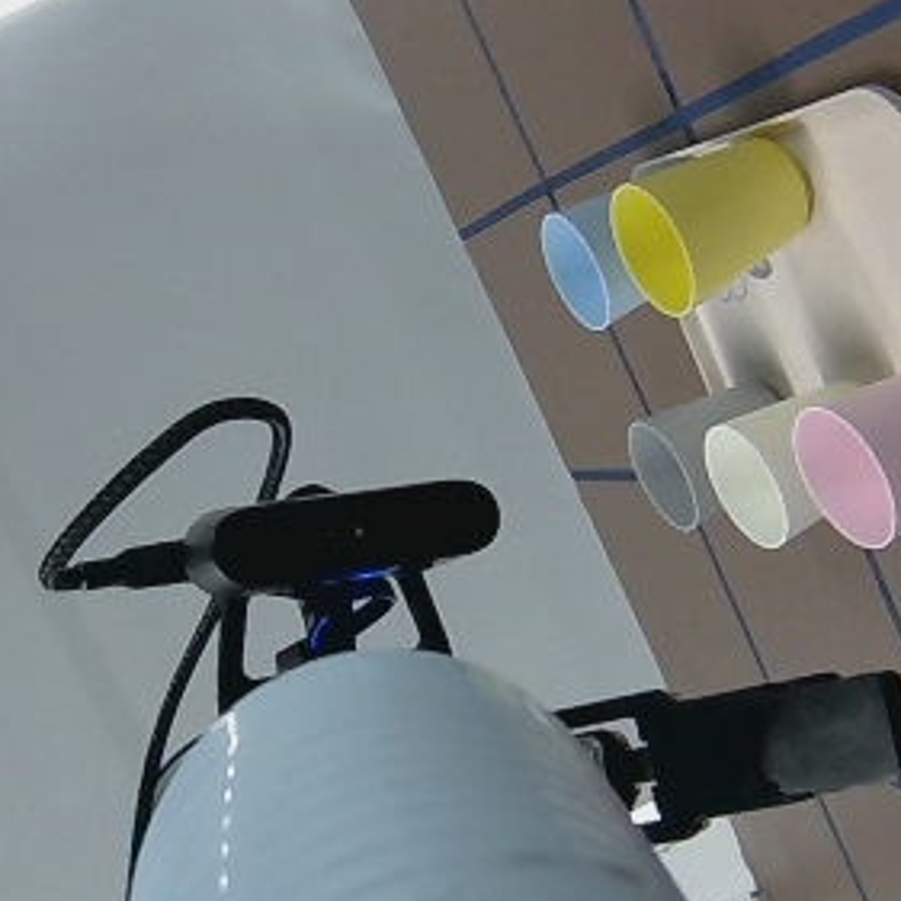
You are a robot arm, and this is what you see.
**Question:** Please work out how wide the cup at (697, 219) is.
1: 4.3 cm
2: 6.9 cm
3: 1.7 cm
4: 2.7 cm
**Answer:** 2: 6.9 cm

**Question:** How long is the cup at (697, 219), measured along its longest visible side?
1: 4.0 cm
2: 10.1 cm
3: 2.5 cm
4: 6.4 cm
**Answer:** 2: 10.1 cm

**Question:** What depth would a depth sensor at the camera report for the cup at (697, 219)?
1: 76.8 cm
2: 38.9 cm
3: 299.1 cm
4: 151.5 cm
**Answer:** 1: 76.8 cm

